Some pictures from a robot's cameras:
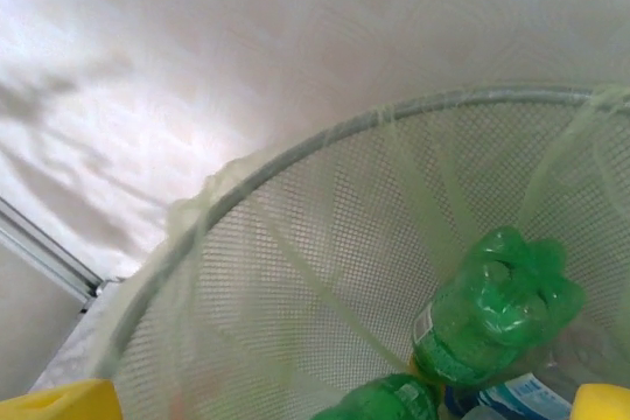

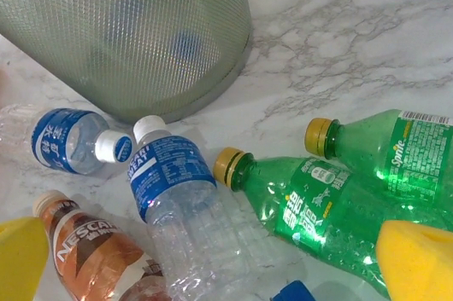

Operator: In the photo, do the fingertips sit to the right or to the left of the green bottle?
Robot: left
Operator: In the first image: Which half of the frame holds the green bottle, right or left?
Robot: right
